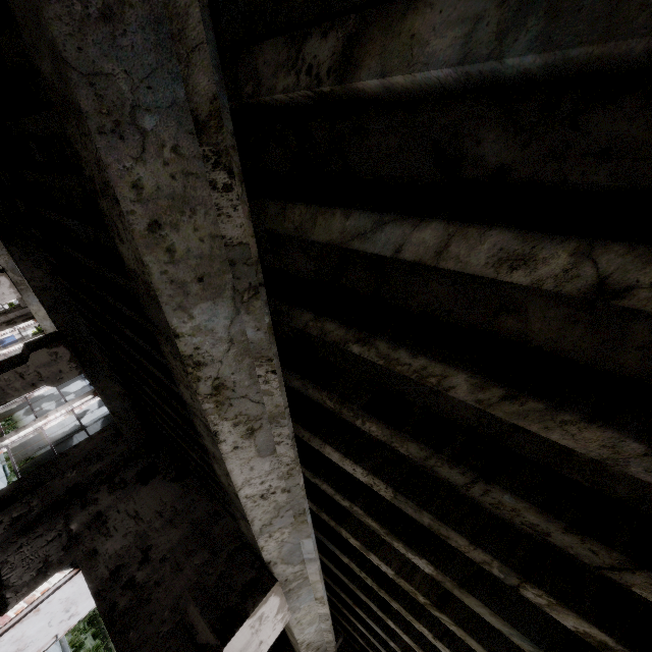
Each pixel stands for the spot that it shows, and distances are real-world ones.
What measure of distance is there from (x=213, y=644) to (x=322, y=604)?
159cm

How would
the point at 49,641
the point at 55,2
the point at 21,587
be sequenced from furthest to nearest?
the point at 49,641
the point at 21,587
the point at 55,2

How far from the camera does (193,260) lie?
1346 millimetres

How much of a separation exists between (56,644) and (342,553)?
504 inches

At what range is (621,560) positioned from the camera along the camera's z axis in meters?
1.13

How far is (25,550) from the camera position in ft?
20.6

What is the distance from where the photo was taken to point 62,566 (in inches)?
236

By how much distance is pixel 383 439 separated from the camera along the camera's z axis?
1.75 m

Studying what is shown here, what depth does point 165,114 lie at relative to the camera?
3.59 ft

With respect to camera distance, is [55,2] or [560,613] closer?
[55,2]

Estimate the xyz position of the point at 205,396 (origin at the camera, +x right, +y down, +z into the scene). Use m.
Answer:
(-0.62, 0.36, 1.68)

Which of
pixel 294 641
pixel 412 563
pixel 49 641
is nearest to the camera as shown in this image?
pixel 412 563

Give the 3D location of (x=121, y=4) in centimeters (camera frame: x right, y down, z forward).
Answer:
(-59, -92, 94)

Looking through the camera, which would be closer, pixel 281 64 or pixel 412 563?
pixel 281 64

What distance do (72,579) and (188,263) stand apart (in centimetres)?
808

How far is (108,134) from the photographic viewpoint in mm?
1050

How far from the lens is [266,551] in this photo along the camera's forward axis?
2623 millimetres

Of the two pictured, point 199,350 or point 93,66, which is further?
point 199,350

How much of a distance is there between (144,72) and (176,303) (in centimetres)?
79

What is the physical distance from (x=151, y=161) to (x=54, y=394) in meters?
32.3

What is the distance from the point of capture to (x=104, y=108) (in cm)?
102

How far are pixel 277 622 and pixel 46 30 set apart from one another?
403 centimetres

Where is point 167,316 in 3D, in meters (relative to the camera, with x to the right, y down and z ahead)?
(-0.68, -0.04, 1.40)
